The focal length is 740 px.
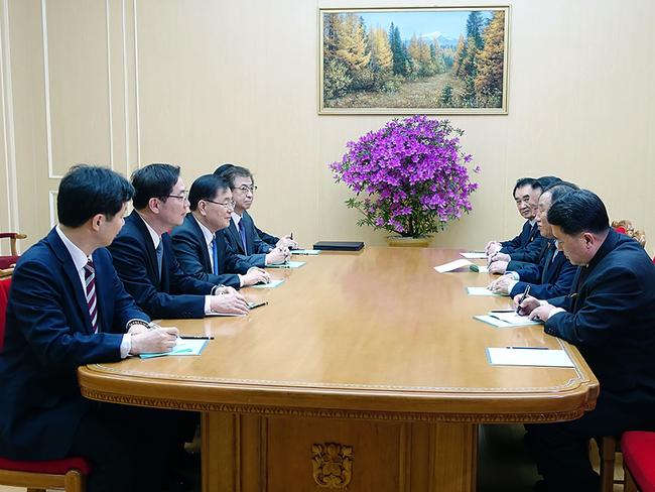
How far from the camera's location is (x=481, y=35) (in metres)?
7.59

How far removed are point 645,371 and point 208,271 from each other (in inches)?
91.4

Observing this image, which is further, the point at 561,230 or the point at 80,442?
the point at 561,230

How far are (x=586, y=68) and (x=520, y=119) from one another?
814mm

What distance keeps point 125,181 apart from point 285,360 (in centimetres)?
85

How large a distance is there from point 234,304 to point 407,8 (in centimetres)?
548

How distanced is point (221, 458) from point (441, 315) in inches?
46.1

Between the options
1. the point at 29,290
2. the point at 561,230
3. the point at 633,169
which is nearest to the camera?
the point at 29,290

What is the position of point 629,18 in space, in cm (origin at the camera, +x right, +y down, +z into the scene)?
(299, -225, 736)

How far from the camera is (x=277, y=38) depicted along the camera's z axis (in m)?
7.82

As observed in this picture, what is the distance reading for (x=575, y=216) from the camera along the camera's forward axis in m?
2.72

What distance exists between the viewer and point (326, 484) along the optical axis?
2301 millimetres

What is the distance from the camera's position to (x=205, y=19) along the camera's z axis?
789 cm

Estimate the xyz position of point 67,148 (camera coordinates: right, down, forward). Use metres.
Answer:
(-2.87, -1.07, 8.18)

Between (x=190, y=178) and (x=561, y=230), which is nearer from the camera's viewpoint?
(x=561, y=230)

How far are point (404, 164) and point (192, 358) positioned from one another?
4.92 metres

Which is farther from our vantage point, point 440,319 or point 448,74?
point 448,74

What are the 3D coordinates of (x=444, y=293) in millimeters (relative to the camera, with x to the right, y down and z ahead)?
(582, 237, 3686)

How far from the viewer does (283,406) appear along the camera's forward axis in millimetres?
2006

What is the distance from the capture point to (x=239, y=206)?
5230 millimetres

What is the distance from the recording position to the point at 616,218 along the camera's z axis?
7.47m

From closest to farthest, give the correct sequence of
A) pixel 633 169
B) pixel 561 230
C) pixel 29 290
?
pixel 29 290
pixel 561 230
pixel 633 169

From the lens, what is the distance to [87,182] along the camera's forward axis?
2414 mm
